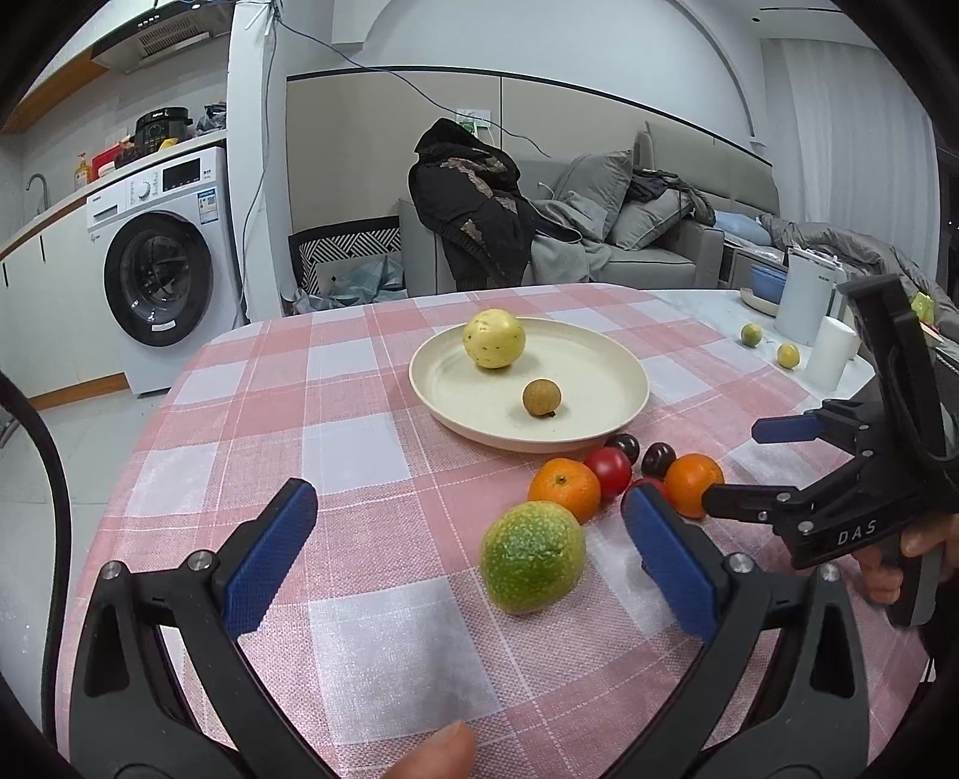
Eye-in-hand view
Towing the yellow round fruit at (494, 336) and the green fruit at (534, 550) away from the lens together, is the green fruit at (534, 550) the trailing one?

yes

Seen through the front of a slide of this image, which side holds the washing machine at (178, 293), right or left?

left

